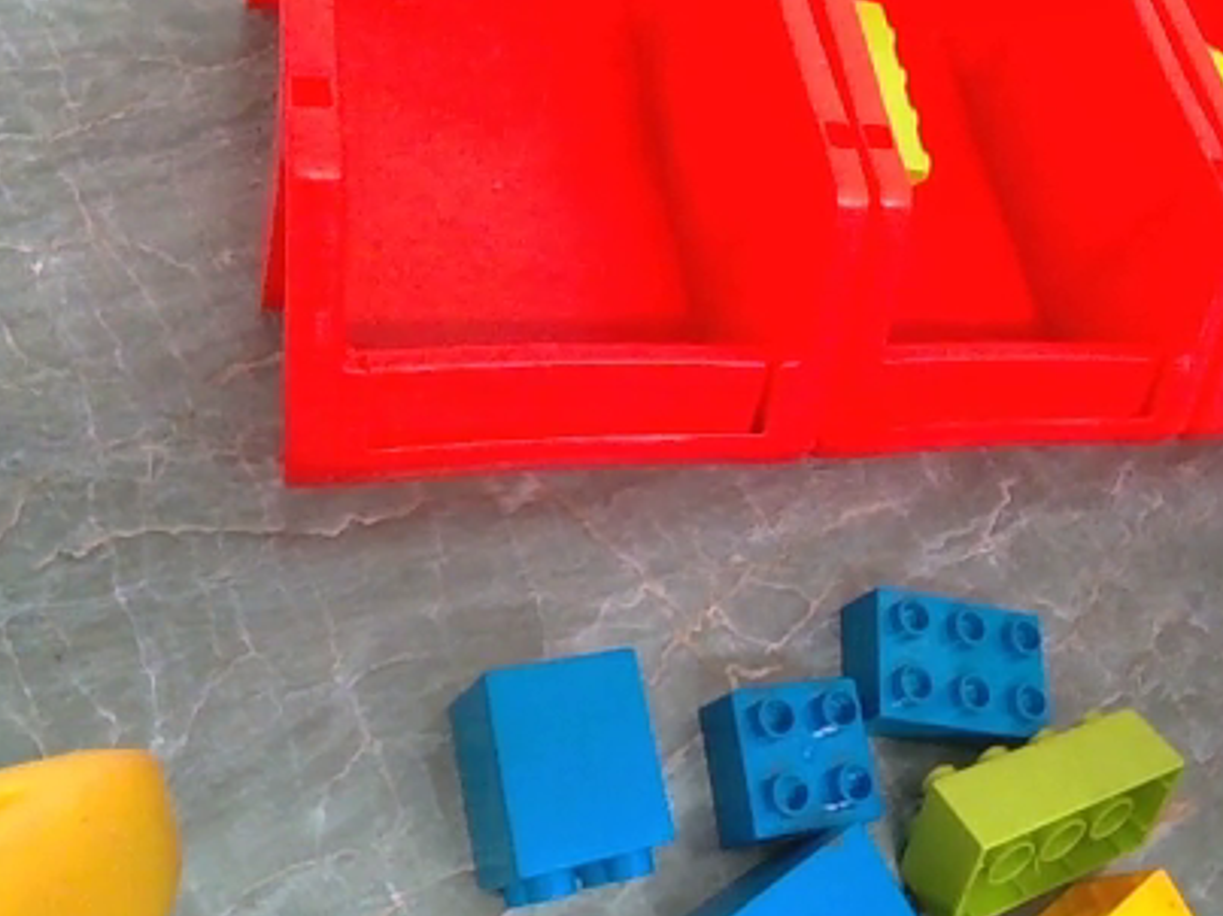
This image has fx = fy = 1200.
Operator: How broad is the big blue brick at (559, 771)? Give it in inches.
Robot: ~1.5 inches
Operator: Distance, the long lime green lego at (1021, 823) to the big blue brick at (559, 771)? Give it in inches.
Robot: ~4.0 inches
